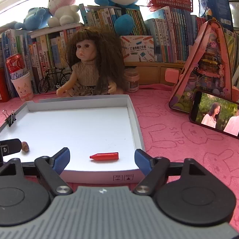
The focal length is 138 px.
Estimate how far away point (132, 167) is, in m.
0.200
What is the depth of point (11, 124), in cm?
29.6
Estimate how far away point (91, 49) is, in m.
0.350
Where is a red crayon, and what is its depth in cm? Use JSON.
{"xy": [104, 156], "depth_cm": 21.3}
